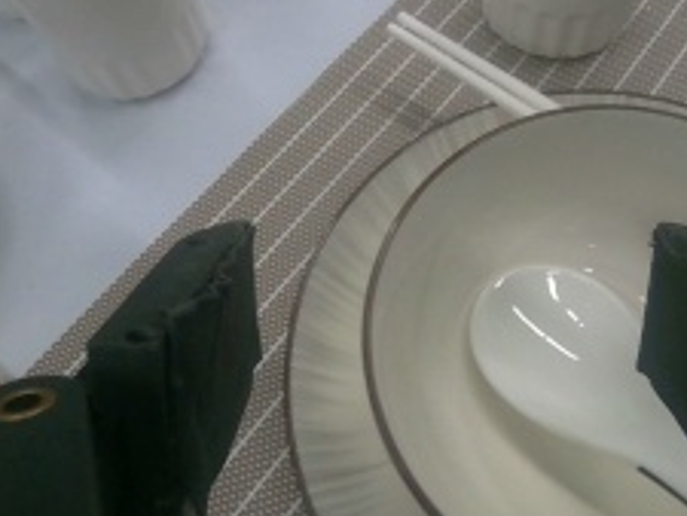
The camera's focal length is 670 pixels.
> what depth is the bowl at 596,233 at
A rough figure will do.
0.18m
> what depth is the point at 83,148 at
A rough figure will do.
0.27m
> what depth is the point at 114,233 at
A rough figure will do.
0.25m
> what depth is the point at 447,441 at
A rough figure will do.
0.17m
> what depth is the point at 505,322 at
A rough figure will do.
0.18m
